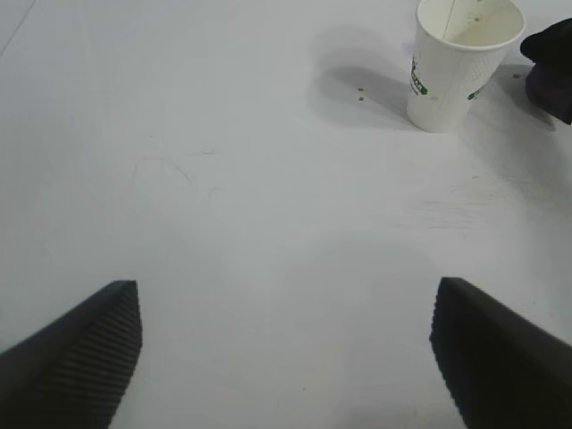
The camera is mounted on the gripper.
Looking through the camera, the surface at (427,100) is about 17 inches away.
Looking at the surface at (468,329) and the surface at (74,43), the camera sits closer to the surface at (468,329).
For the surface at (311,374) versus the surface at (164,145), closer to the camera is the surface at (311,374).
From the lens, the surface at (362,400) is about 13 inches away.
